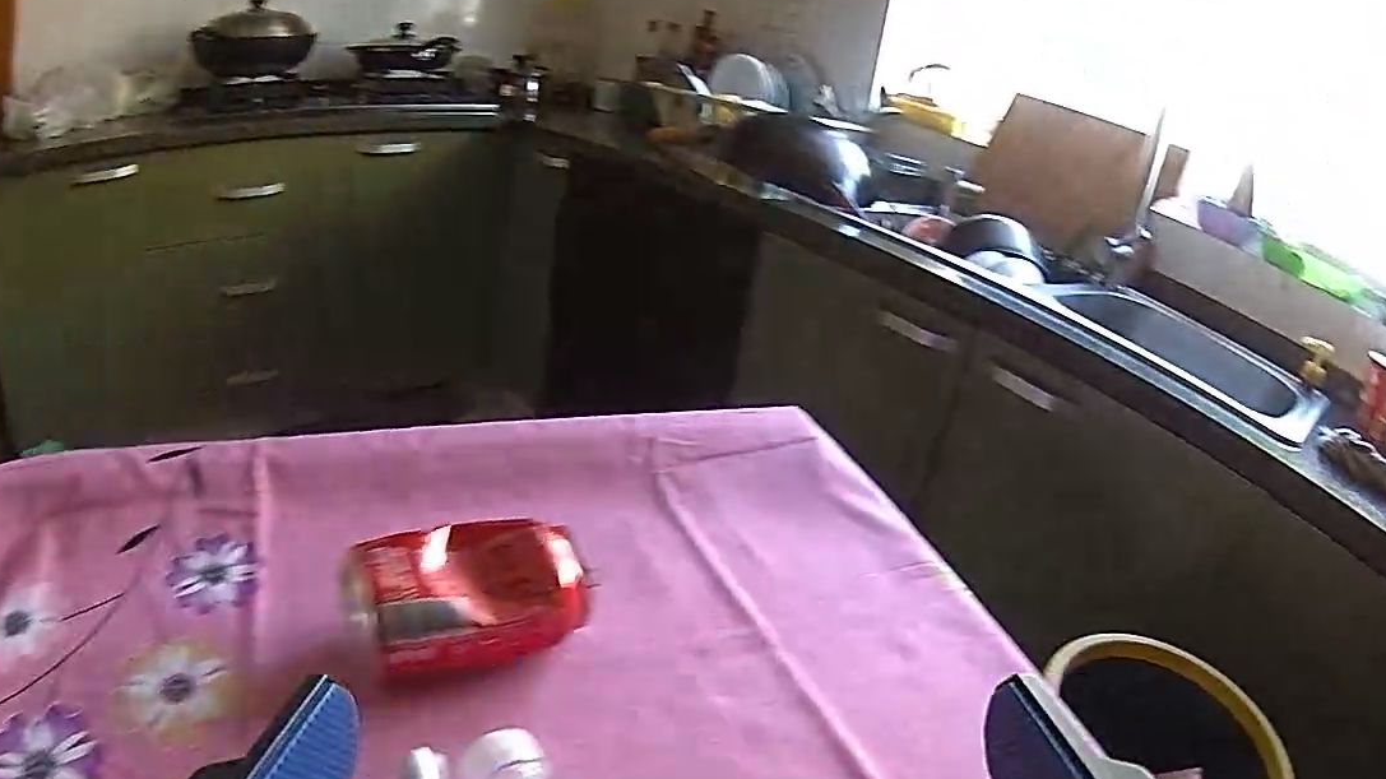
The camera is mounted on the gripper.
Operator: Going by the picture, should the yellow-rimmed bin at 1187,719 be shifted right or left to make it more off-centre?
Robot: right
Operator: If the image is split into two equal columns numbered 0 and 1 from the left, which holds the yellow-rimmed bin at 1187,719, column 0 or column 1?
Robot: column 1
